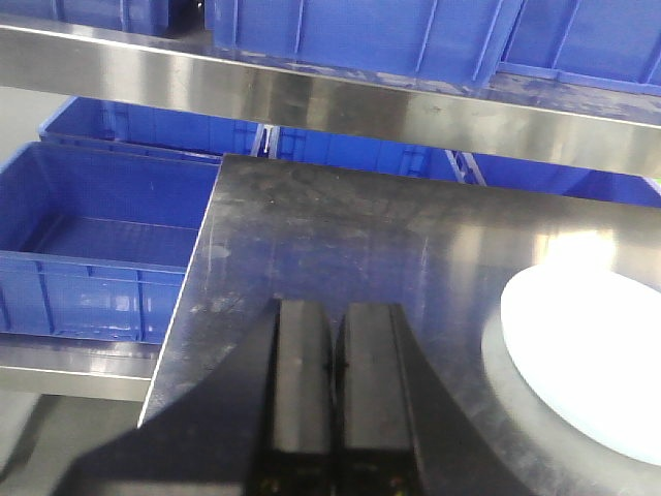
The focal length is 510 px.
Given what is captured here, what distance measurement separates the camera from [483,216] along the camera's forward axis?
1.760ft

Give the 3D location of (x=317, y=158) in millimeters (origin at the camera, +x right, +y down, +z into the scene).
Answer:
(-7, -150, 1117)

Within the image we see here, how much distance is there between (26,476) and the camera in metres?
1.049

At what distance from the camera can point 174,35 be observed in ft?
1.794

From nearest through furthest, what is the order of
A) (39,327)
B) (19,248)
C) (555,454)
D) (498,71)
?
(555,454) → (498,71) → (39,327) → (19,248)

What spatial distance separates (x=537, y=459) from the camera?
0.312 m

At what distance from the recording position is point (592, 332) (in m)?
0.417

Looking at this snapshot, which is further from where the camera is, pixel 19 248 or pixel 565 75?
pixel 19 248

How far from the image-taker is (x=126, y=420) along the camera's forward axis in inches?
46.88

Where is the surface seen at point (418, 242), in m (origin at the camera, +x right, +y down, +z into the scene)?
(0.093, 0.014, 0.481)

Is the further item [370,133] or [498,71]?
[498,71]

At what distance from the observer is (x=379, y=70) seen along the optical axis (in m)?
0.569

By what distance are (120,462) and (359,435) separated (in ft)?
0.112

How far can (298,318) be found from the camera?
107 mm

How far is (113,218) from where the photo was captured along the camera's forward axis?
3.633ft

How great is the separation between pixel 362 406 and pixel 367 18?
52.4 cm

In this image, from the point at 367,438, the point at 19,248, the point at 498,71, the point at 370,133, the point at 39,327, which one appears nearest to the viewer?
the point at 367,438

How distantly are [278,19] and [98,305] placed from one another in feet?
1.723

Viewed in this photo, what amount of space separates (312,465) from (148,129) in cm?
130.2

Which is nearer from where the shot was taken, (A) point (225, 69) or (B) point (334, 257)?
(B) point (334, 257)

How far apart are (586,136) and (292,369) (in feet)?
1.791

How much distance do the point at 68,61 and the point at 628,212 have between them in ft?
2.023

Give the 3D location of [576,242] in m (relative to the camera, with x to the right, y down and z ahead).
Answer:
(0.261, 0.015, 0.524)
